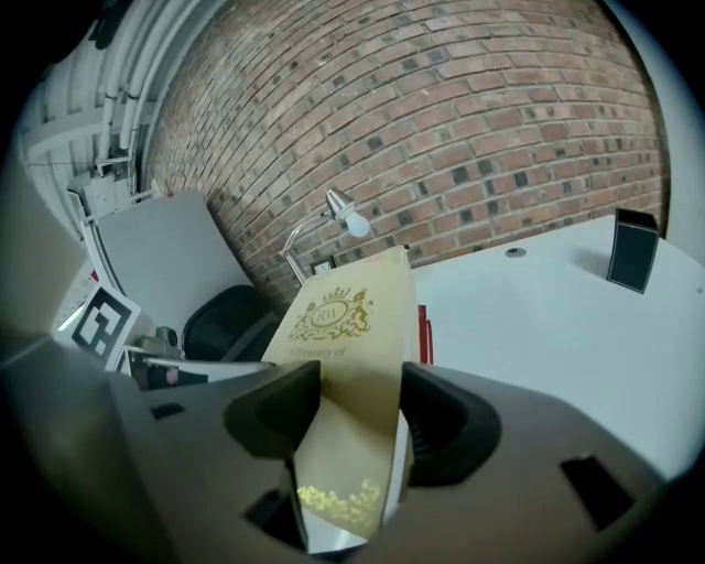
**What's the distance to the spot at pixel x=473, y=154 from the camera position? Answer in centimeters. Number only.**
32.4

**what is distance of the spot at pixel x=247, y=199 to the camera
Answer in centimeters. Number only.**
58.5

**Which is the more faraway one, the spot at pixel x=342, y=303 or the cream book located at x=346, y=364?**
spot at pixel x=342, y=303

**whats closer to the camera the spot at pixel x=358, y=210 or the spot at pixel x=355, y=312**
spot at pixel x=355, y=312

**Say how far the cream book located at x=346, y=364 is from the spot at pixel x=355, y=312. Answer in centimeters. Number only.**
3.9

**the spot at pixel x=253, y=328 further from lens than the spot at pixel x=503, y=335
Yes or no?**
Yes.

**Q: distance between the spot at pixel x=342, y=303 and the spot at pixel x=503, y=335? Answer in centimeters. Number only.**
26.4

